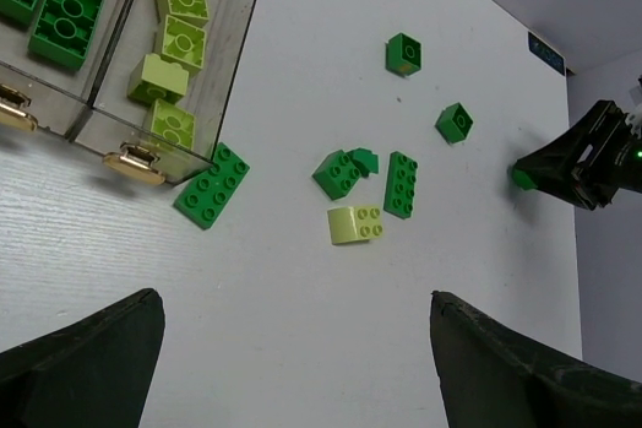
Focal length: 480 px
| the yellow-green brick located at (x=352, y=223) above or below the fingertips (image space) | Above. |
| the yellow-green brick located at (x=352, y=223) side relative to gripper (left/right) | Right. |
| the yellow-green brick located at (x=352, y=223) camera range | 437 millimeters. |
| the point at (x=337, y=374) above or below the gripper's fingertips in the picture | Below. |
